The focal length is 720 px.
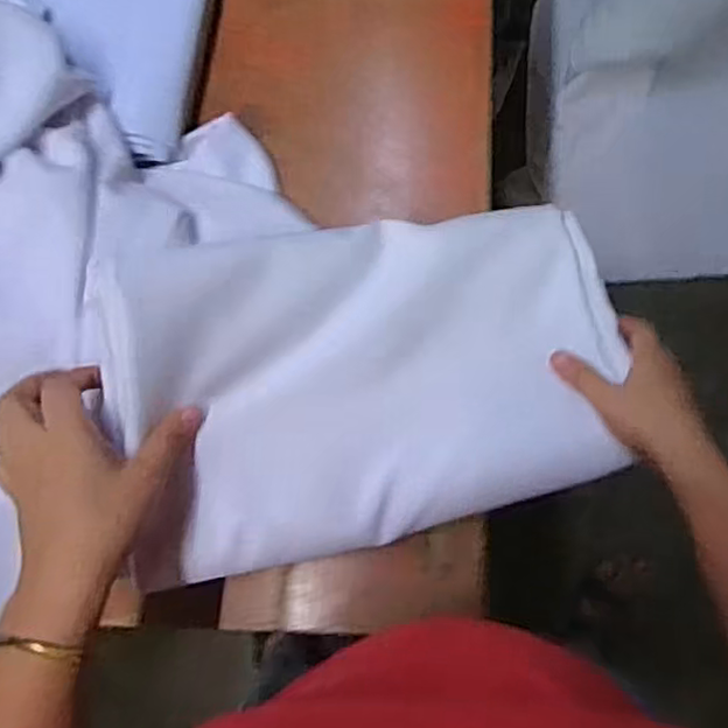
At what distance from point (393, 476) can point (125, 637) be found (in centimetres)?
22.4

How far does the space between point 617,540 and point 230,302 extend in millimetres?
988

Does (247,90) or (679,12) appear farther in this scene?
(679,12)

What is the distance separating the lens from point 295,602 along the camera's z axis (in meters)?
0.58

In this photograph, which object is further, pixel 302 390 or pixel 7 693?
pixel 302 390

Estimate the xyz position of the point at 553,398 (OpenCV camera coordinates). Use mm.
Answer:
(145, 25, 539)

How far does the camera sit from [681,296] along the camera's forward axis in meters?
1.45

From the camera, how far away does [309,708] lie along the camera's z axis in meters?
0.33

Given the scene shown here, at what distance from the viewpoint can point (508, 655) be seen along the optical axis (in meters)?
0.39

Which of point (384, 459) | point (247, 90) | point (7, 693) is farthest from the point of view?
point (247, 90)

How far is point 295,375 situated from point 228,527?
0.358 feet

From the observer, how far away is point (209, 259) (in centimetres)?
48.5

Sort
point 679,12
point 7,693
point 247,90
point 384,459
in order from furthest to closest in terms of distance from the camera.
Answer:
point 679,12 → point 247,90 → point 384,459 → point 7,693

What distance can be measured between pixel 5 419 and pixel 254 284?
16.8 centimetres

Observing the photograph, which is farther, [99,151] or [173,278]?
[99,151]

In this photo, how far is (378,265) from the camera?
524 mm

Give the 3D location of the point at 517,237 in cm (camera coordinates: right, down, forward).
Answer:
(12.2, -10.0, 55.1)

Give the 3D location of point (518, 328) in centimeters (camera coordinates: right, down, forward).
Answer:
(11.9, -2.8, 53.9)

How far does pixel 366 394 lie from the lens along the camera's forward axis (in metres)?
0.52

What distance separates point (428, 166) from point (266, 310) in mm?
223

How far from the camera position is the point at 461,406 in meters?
0.53

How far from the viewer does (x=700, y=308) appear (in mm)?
1502

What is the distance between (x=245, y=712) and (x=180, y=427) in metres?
0.21
